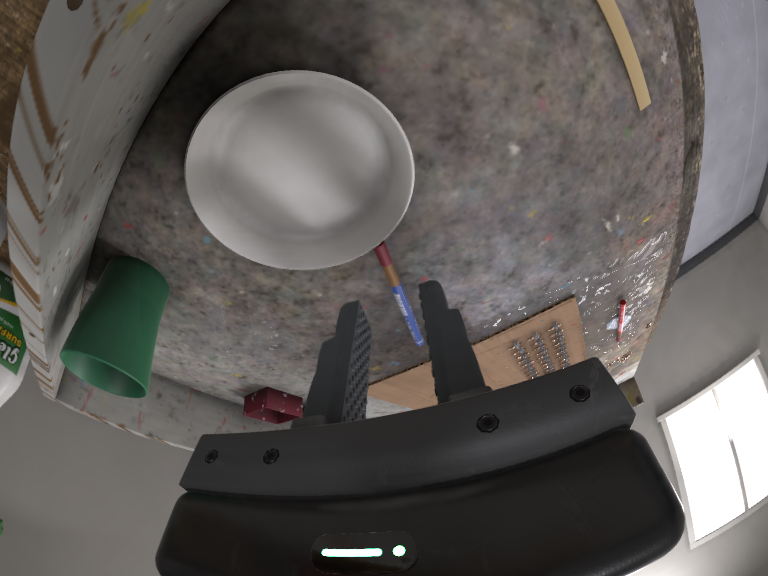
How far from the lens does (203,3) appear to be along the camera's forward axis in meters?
0.052

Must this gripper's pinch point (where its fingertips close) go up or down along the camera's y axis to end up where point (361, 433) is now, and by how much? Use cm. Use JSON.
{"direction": "down", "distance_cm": 2.2}

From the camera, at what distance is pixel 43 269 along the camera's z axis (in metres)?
0.062

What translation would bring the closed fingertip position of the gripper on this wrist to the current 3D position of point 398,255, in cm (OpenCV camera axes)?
(0.3, -2.8, 2.1)

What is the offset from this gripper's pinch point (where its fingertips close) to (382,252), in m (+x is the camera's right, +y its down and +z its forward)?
(-0.006, -0.029, 0.009)

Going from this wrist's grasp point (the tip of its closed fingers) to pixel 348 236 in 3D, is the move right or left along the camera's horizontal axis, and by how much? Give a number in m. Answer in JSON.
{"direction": "left", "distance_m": 0.022}

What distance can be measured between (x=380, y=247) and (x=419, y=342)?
0.109 metres

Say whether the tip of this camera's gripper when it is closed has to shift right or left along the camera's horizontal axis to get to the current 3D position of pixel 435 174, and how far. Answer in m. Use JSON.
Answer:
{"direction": "right", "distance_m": 0.019}

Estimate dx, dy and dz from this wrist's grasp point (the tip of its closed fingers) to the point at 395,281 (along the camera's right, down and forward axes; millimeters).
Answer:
(2, -14, 28)

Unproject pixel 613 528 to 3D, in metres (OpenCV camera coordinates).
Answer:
(0.035, 0.036, 0.028)

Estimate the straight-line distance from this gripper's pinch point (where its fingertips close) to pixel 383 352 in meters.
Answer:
0.119

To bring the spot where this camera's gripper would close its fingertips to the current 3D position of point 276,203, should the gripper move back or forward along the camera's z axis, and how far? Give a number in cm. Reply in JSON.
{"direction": "back", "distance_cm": 2.4}

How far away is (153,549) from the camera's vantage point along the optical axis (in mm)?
253

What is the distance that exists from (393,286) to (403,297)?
1.4cm

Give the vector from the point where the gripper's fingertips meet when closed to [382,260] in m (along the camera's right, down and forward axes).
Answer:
(-0.006, -0.025, 0.013)

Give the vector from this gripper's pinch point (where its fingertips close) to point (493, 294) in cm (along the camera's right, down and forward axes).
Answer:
(7.4, -0.5, 6.1)

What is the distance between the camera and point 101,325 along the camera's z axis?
0.113 m

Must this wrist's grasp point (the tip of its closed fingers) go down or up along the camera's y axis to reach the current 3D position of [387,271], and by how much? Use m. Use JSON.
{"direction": "up", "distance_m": 0.019}

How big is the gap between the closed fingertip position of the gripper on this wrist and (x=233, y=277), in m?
0.099
